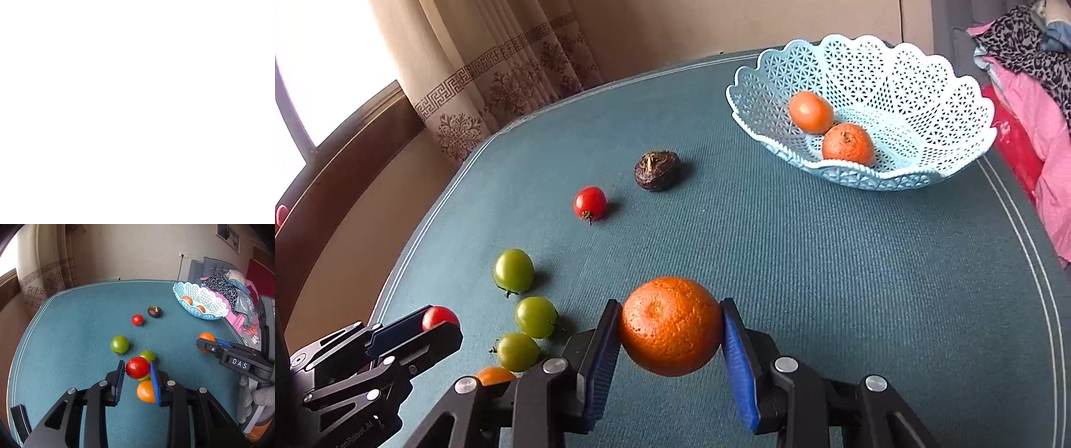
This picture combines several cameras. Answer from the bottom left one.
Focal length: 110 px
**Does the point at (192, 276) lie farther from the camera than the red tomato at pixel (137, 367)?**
Yes.

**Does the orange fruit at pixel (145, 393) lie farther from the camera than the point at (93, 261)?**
No.

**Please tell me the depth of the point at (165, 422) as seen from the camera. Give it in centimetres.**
12.7 centimetres.

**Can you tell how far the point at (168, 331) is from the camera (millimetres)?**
256 millimetres.

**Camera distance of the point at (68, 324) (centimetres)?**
25.3 centimetres.

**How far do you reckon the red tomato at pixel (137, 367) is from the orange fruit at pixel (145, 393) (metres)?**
0.055 metres.

